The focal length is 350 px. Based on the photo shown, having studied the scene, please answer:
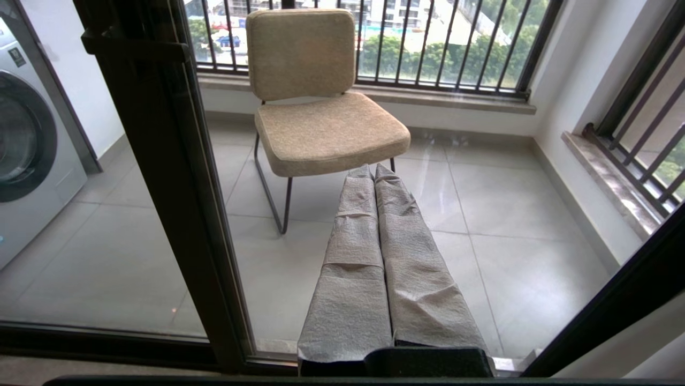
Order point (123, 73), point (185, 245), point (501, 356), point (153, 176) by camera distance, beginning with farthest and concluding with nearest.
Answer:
point (501, 356) > point (185, 245) > point (153, 176) > point (123, 73)

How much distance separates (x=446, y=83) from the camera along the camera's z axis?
6.915ft

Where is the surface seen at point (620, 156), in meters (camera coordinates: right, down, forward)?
(1.283, -0.221, 1.613)

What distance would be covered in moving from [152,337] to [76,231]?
29.72 inches

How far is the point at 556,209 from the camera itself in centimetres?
177.6

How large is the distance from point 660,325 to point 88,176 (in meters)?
2.174

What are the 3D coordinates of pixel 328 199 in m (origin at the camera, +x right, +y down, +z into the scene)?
(-0.082, -0.021, 1.771)

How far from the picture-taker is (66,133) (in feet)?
5.024

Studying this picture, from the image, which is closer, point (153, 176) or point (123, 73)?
point (123, 73)

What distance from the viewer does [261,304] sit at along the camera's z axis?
1313 millimetres

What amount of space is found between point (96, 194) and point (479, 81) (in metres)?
2.171

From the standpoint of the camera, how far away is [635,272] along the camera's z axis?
61.1cm

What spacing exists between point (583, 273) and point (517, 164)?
2.471 ft

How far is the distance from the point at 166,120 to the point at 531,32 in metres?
2.073

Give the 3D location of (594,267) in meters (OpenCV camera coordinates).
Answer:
(1.082, 0.276, 1.510)

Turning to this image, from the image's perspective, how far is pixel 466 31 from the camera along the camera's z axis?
1.906 meters

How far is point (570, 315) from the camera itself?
134.3cm

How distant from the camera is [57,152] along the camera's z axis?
148.9 cm

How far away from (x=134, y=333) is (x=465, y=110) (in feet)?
6.476

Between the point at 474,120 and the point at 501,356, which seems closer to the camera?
the point at 501,356

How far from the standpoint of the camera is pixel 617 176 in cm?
154.7

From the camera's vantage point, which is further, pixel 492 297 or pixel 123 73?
pixel 492 297

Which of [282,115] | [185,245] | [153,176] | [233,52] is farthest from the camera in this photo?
[233,52]
